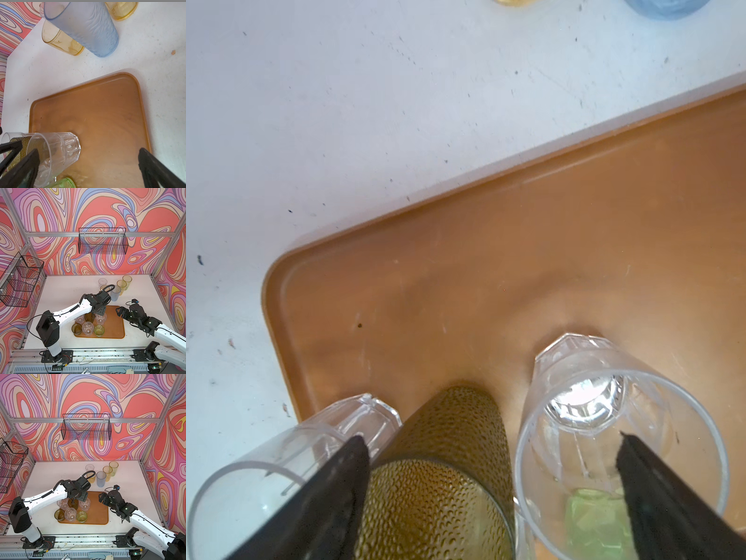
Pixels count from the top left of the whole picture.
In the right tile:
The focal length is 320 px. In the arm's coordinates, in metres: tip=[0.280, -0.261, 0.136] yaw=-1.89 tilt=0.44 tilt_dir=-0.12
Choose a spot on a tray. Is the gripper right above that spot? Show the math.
Tray: at (674, 244)
Where the gripper would land: (506, 349)
Gap right in the picture: about 0.107 m
Gap up in the picture: about 0.067 m
Picture right, in the arm's axes = (cos(yaw), sin(yaw)) = (cos(-1.89), sin(-1.89)) = (-0.314, -0.949)
Picture up, in the arm's axes = (-sin(yaw), cos(yaw)) = (0.949, -0.314)
Move = gap right * picture right + gap up * picture up = 0.107 * (-0.314, -0.949) + 0.067 * (0.949, -0.314) = (0.030, -0.123) m
Target = tip + move = (0.280, -0.261) + (0.030, -0.123) = (0.310, -0.384) m
Distance to move = sqrt(0.030^2 + (-0.123)^2) = 0.127 m
Lined up (within 0.02 m)? 0.127 >= 0.02, so no
